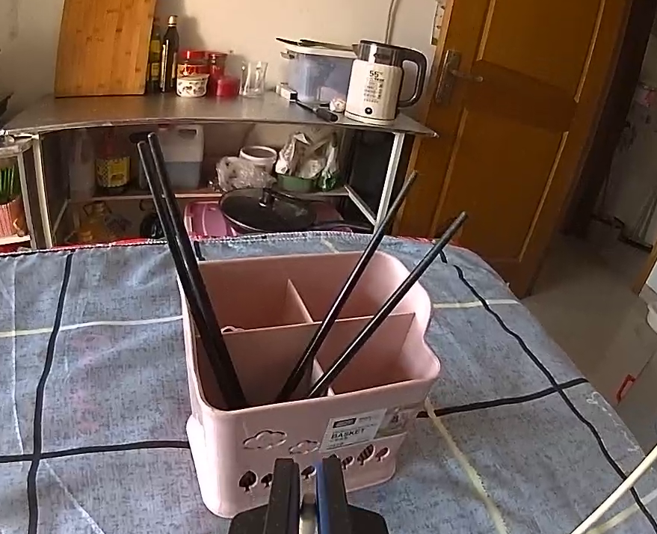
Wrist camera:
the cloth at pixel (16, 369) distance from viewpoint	13.3 inches
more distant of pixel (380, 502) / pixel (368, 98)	Pixel (368, 98)
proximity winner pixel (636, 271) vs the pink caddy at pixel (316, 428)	The pink caddy at pixel (316, 428)
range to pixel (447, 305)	21.4 inches
